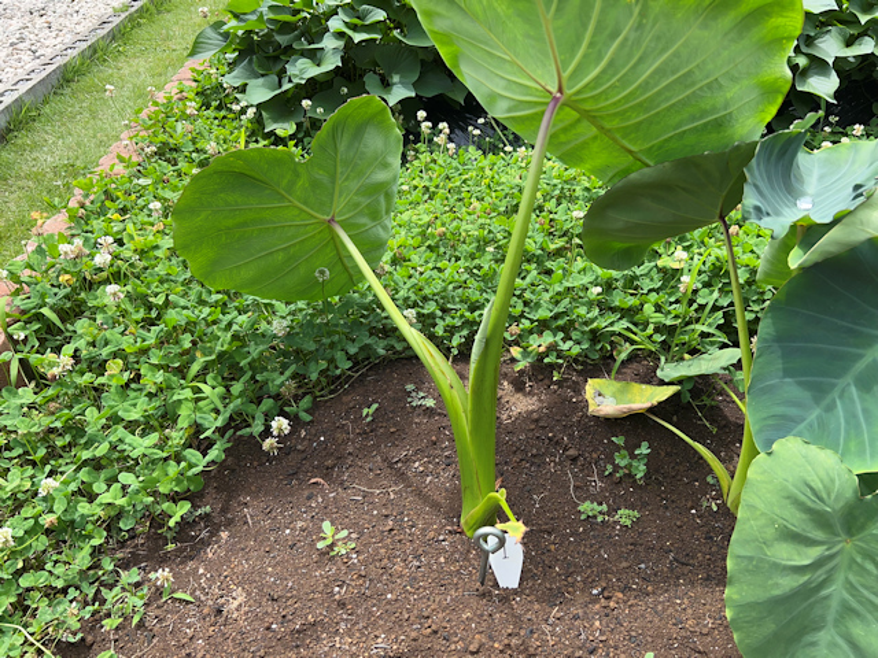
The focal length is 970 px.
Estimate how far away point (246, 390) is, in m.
1.184
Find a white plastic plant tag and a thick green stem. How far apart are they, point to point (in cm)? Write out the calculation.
White plastic plant tag: pixel (508, 564), depth: about 92.9 cm
Thick green stem: pixel (500, 315), depth: about 90.6 cm
Gap in the image plane: about 23.7 cm
Depth gap = 92.9 - 90.6 = 2.3 cm
Straight-line distance = sqrt(gap in the image plane^2 + depth gap^2) = sqrt(23.7^2 + 2.3^2) = 23.8 cm
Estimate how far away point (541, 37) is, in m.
0.871
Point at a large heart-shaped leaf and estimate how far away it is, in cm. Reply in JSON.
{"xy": [294, 209], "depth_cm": 109.6}
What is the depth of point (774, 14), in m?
0.859
